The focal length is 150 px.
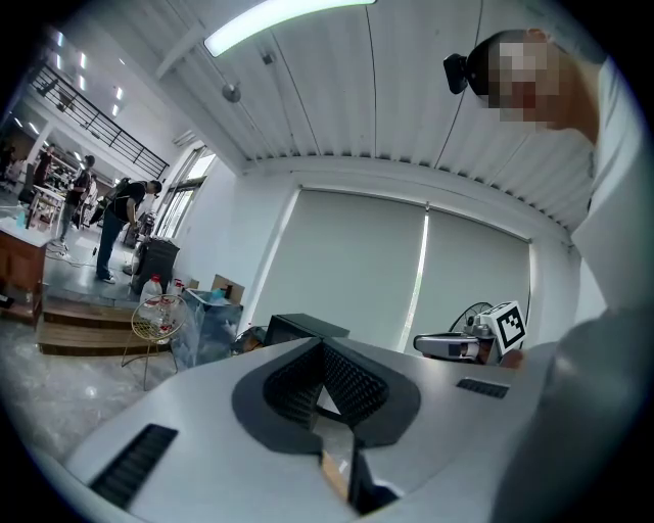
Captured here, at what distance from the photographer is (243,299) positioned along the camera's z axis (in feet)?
5.50

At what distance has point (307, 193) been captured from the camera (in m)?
2.08

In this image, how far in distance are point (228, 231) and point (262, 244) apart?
709 millimetres

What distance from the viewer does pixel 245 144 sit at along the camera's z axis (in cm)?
184.1

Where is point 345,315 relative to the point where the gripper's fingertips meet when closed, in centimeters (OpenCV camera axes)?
(21.0, 53.7, 146.8)

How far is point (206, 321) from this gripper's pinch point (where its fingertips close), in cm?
160.9

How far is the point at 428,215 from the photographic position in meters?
1.62

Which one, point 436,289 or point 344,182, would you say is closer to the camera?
point 436,289

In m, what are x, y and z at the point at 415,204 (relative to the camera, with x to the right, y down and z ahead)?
(1.108, -0.682, 1.678)

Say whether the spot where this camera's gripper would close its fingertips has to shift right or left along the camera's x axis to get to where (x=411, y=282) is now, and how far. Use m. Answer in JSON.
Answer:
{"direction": "right", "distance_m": 0.905}

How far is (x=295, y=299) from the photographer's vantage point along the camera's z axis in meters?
1.73

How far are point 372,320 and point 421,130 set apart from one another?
77.73 inches

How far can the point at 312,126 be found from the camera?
4.558 feet

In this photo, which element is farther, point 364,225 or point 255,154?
point 255,154

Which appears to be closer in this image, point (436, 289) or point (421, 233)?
point (436, 289)

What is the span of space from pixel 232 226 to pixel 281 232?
0.78m

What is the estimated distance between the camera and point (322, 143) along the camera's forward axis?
1.62 meters

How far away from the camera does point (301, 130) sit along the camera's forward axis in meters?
1.47

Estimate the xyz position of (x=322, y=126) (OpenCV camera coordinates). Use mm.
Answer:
(-33, -1462, 1362)

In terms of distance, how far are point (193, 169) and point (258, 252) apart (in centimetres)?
474.5

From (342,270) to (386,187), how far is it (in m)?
1.14

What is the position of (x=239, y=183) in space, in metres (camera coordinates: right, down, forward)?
(-1.439, -1.290, 2.231)

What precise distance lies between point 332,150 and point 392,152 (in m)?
0.73

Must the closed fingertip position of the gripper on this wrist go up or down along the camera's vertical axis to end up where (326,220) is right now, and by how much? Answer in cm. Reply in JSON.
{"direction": "up", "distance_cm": 55.5}

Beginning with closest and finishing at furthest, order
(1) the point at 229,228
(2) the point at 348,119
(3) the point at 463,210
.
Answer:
(2) the point at 348,119
(3) the point at 463,210
(1) the point at 229,228

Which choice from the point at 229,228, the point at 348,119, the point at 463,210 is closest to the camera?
the point at 348,119

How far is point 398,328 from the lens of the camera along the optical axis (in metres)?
1.43
